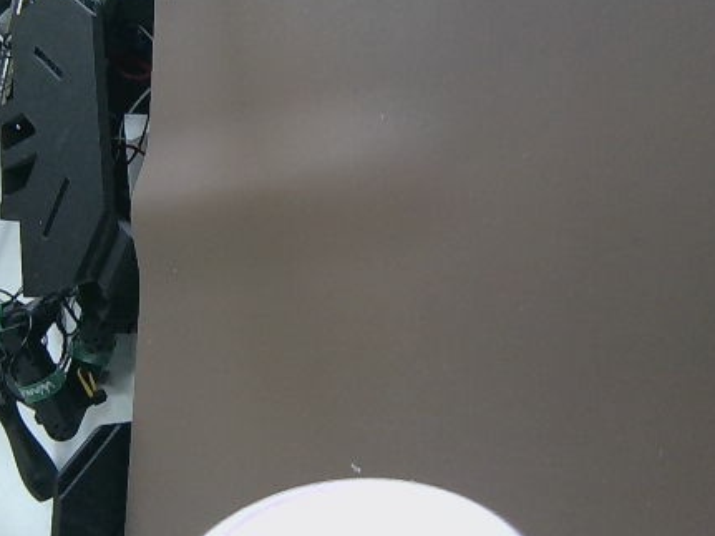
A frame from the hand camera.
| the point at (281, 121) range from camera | 18.7in |
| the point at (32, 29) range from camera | 24.4in |
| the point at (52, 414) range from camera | 26.0in |
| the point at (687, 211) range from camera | 13.1in |
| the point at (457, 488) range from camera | 15.4in |
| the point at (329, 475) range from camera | 17.3in |
